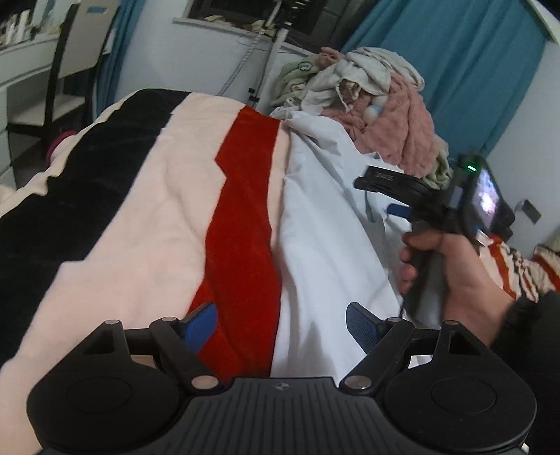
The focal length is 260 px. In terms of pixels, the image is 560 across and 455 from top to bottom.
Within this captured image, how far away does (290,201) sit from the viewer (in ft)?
1.100

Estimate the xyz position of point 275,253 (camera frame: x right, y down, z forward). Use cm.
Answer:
(-0.7, 1.0, 27.1)

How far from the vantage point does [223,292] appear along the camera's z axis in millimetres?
213

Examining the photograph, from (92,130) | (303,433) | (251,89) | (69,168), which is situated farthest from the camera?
(251,89)

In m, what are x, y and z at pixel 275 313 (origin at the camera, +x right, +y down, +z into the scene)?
(-0.006, 0.060, 0.219)

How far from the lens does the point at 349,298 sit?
26.3 cm

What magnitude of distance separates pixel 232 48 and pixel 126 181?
148.3cm

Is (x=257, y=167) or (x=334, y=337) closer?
(x=334, y=337)

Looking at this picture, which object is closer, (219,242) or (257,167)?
(219,242)

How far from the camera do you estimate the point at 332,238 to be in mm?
319

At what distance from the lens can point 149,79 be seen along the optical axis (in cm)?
129.1

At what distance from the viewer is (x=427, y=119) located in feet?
3.463

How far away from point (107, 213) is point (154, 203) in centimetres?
5.1

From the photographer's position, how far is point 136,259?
19.0 centimetres

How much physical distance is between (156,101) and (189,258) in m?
0.338

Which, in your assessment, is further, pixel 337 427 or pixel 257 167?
pixel 257 167

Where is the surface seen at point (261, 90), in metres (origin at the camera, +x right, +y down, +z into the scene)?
(-0.105, -0.770, 1.140)

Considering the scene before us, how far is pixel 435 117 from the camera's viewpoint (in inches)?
56.53

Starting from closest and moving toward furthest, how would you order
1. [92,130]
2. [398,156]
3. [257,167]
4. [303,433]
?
[303,433]
[92,130]
[257,167]
[398,156]

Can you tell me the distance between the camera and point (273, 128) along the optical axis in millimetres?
482

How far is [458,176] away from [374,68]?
108.6 centimetres

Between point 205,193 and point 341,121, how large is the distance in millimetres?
1013

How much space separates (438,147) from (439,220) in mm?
1221
